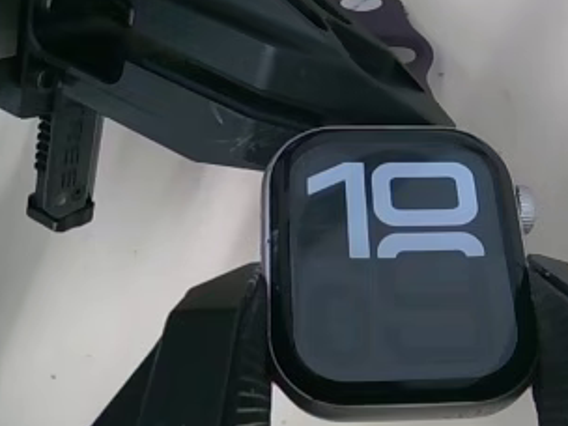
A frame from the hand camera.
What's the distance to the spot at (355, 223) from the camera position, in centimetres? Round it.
Roughly 10 centimetres.
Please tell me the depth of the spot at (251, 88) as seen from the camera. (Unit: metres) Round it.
It's about 0.10 metres away.
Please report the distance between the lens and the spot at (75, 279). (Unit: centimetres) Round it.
26 centimetres or so.
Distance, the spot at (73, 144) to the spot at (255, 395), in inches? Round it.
About 4 inches apart.
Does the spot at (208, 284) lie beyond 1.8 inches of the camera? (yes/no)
yes
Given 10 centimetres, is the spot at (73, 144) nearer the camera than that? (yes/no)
no
